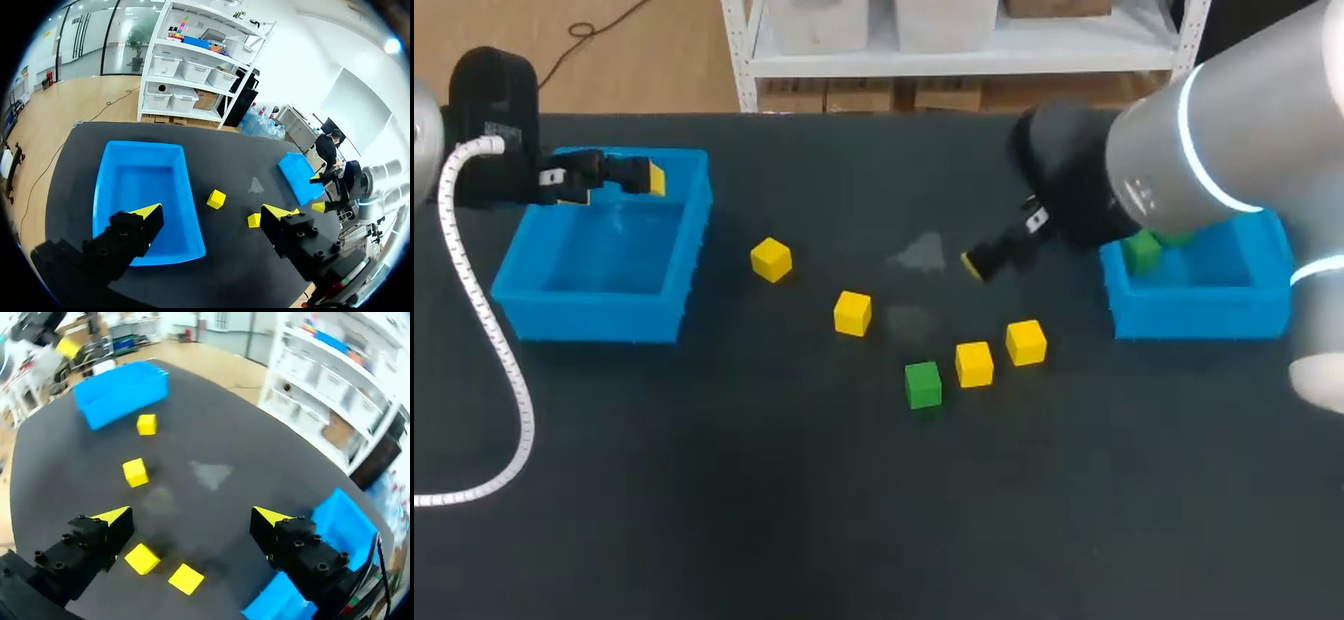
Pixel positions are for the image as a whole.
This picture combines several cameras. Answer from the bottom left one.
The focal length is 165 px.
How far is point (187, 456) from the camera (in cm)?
29.7
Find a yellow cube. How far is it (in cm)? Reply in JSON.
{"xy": [145, 424], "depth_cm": 31.1}
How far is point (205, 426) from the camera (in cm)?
35.4
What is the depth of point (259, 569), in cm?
17.5
